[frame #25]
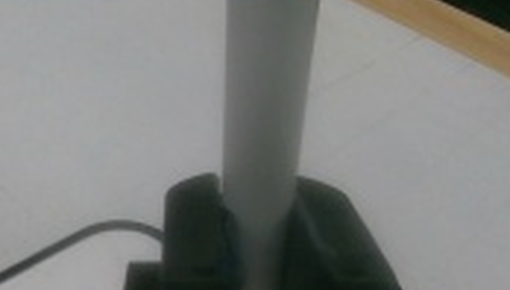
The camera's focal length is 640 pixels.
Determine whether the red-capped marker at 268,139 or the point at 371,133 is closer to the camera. red-capped marker at 268,139
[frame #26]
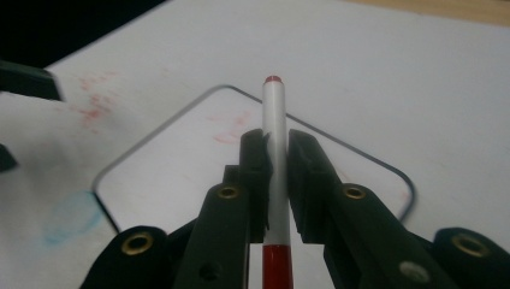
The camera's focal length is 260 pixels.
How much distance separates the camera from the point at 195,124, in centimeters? 24.6
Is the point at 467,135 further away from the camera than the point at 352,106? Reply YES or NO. NO
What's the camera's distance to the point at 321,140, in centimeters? 20.6
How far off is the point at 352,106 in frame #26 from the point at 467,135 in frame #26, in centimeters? 8.3
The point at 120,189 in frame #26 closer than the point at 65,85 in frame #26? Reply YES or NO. YES
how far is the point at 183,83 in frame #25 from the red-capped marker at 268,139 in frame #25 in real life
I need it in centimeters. 19.1
